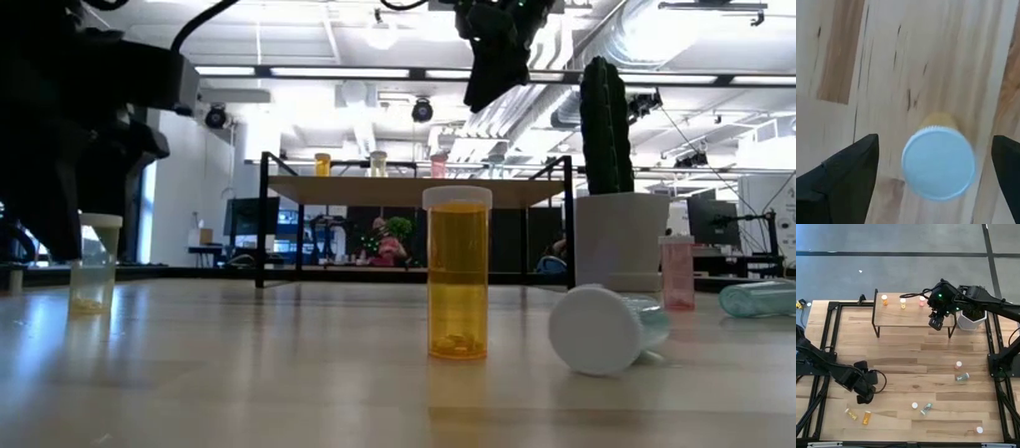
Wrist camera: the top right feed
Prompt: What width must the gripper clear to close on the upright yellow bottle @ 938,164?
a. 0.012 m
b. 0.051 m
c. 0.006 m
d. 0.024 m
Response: d. 0.024 m

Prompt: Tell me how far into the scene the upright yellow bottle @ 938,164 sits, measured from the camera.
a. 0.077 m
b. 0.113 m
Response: a. 0.077 m

